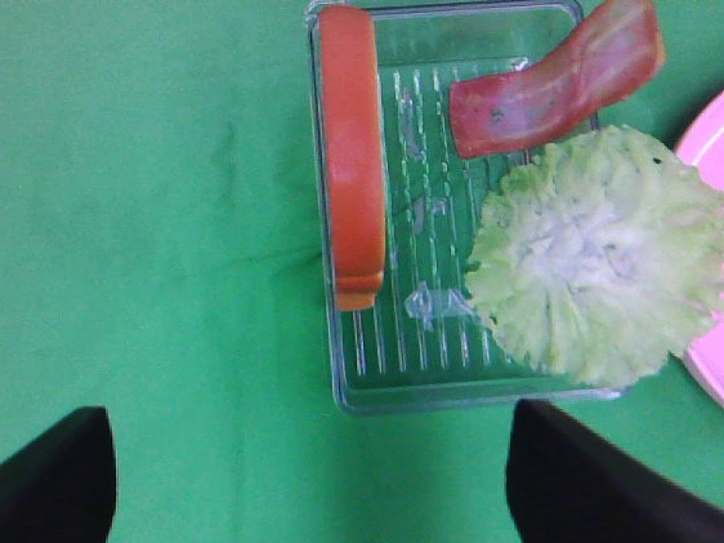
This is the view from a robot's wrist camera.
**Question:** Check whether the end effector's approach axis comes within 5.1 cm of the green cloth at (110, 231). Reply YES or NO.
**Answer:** NO

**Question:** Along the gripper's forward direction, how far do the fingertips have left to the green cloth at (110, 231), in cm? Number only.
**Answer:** 22.5

